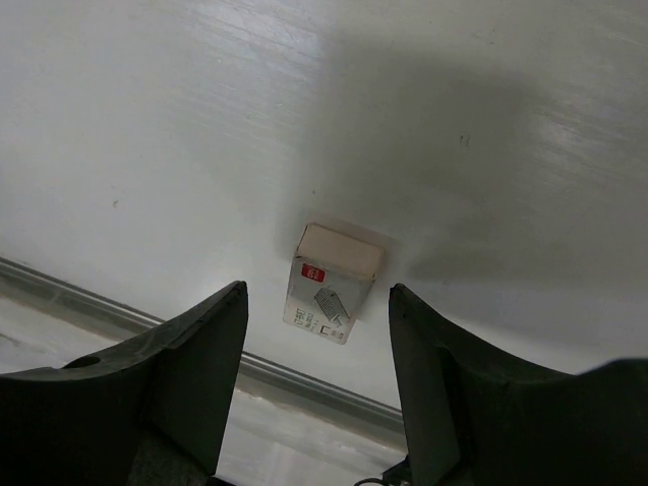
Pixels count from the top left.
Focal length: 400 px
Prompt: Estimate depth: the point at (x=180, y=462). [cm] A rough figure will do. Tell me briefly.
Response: About 9cm.

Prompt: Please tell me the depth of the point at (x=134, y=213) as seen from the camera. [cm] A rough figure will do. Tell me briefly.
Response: The camera is 18cm from the point at (x=134, y=213).

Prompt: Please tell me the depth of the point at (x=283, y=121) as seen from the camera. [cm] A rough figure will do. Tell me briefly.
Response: Estimated at 12cm.

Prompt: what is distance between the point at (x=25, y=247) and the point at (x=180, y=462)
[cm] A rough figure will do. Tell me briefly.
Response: Looks like 22cm.

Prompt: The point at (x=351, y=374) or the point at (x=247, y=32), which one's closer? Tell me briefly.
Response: The point at (x=247, y=32) is nearer.

